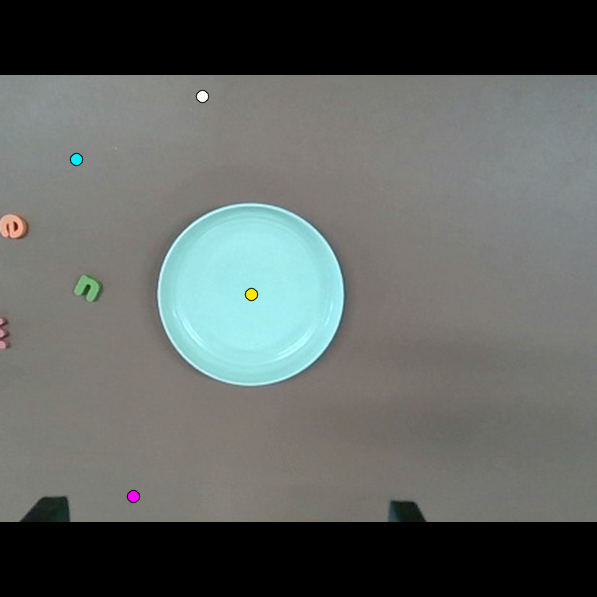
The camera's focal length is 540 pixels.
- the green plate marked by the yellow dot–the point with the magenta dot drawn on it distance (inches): 11
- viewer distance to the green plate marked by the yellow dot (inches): 23
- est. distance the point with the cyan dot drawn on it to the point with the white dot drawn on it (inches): 6
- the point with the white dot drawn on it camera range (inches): 22
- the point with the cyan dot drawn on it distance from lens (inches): 22
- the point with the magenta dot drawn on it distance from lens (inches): 25
